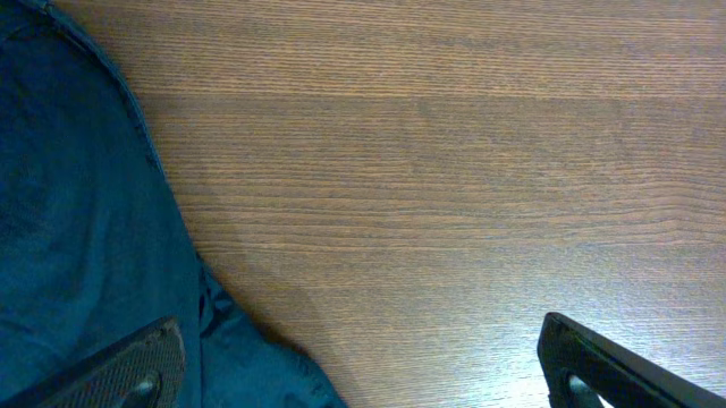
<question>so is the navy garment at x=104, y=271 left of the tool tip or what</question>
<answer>Yes</answer>
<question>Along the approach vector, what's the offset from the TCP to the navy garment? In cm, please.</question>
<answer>For the fingertips to be even with the navy garment, the arm must advance 10.0 centimetres.</answer>
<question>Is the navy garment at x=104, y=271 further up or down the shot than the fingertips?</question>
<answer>The navy garment at x=104, y=271 is further up in the shot.</answer>
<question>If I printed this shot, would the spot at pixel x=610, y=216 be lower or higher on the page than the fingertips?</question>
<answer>In the shot, the spot at pixel x=610, y=216 appears higher than the fingertips.</answer>
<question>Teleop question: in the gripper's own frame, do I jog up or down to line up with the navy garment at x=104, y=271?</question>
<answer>For pointing at the navy garment at x=104, y=271, the required vertical shift in the tool frame is down.</answer>
